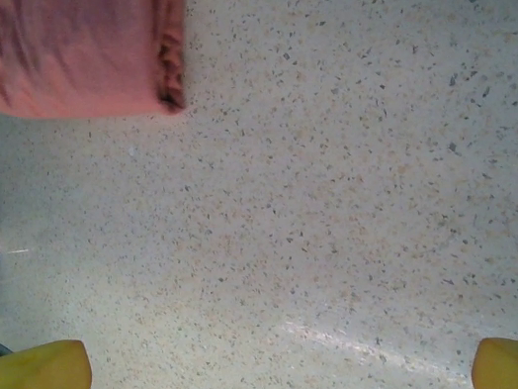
<question>How far to the side of the end effector does the pink cloth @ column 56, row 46 lie? Tell me briefly.</question>
<answer>Probably 6.6 inches to the left.</answer>
<question>how far in front of the tool tip is the pink cloth, along the approach
Tell me briefly.</question>
<answer>Around 9.9 inches to go.</answer>
<question>What up/down adjustment of the end effector, in its own frame, centers it on the pink cloth? Tell me briefly.</question>
<answer>Approximately 2.3 inches up.</answer>
